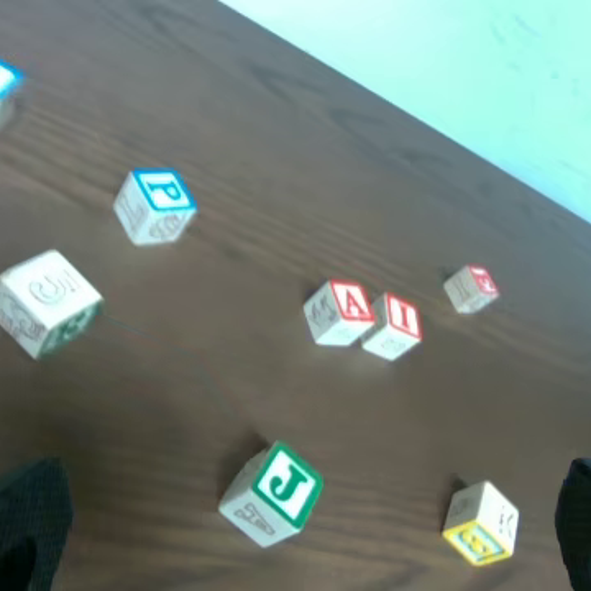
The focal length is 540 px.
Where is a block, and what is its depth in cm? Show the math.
Pixel: (45, 304)
Endpoints: (10, 267), (76, 336)
Apparent size = √((76 - 10)² + (336 - 267)²) = 95 px
Physical size ≈ 4.2 cm
Distance = focal length · physical size / apparent size = 540 · 4.2 / 95 = 23.9 cm
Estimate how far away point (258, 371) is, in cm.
30.3
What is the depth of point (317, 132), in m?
0.50
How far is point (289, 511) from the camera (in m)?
0.23
